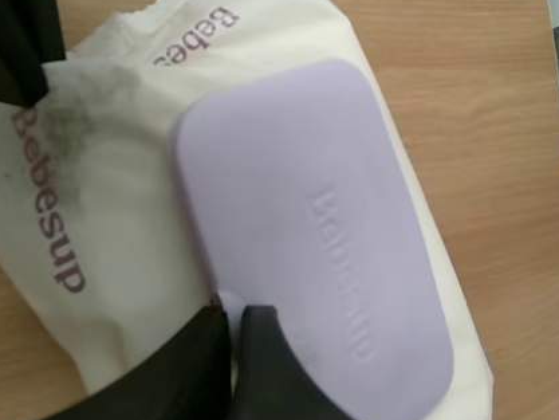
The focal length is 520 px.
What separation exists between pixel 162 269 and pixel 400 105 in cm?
16.2

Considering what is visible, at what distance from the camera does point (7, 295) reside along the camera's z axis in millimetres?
169

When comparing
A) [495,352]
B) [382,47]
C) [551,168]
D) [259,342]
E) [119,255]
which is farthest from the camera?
[551,168]

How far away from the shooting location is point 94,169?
0.383 ft

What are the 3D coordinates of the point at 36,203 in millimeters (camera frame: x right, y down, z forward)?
(-56, -2, 122)

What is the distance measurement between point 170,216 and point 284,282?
0.028 m

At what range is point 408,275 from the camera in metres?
0.130

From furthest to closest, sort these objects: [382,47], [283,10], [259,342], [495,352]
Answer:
[495,352]
[382,47]
[283,10]
[259,342]

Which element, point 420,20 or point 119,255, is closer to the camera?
point 119,255

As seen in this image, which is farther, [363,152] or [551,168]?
[551,168]

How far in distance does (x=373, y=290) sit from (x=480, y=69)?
184 millimetres

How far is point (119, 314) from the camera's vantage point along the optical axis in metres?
0.114

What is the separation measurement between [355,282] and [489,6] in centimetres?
21.1

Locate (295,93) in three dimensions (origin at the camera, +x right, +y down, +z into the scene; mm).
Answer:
(4, -27, 120)

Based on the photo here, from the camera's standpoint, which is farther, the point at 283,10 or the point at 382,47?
the point at 382,47

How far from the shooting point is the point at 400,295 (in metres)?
0.128

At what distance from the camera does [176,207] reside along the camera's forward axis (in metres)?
0.111

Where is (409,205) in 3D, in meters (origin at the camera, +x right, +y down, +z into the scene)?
(0.033, -0.001, 0.132)

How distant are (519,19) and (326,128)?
0.212 meters

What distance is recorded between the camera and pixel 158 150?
0.111 m

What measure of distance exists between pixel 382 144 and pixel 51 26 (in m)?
0.084

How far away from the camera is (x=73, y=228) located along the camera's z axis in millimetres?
118

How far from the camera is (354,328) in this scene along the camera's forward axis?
0.399 feet
